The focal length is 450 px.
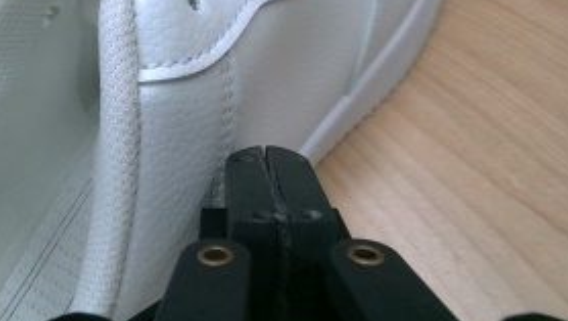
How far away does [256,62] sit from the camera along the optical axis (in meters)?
0.112

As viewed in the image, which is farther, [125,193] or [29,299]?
[29,299]

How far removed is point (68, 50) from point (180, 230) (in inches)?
2.49

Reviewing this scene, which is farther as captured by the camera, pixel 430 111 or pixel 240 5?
pixel 430 111

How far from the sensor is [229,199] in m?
0.084

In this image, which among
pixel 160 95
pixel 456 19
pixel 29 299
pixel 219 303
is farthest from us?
pixel 456 19

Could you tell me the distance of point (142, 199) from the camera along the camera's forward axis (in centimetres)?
9.2

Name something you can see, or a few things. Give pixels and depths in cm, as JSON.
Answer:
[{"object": "sneaker", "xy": [186, 88], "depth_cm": 9.2}]

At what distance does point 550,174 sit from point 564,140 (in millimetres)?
15

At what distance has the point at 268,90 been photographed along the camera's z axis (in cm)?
12.2

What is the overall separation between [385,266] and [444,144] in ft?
0.350

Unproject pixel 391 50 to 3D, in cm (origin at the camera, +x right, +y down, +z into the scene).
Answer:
(4.0, -4.2, 17.5)

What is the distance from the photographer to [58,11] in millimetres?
104

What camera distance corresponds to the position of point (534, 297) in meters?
0.137

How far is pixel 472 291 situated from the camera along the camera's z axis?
0.140 metres

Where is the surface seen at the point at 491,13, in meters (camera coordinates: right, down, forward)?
(0.084, -0.060, 0.193)

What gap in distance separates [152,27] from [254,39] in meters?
0.027

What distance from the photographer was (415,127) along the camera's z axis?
172 millimetres
